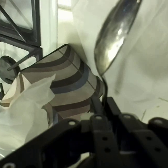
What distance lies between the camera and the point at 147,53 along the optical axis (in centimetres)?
30.3

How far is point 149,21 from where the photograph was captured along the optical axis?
0.918ft

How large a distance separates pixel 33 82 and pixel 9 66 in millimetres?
269

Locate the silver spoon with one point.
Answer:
(118,34)

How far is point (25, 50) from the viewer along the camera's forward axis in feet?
1.503

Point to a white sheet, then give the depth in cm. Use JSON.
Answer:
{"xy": [161, 51], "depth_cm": 29.1}

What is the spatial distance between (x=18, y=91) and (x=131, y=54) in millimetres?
187

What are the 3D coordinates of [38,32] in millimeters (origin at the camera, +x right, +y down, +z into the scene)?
(-95, -107, 392)

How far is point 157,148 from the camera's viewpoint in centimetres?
9.3

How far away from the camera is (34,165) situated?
85 mm

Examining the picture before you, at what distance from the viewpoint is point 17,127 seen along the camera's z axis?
0.167 m

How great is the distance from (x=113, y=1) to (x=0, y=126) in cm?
23.7

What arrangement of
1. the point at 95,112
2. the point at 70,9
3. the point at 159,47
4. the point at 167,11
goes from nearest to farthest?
the point at 95,112, the point at 167,11, the point at 159,47, the point at 70,9

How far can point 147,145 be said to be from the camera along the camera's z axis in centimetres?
9.5

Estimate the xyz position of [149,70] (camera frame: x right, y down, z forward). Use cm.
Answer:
(10.4, -2.2, 31.4)

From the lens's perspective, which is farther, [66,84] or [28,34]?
[28,34]

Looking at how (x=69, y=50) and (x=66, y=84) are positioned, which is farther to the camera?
(x=69, y=50)

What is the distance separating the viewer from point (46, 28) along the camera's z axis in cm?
37.9

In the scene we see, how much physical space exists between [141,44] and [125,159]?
0.784 ft
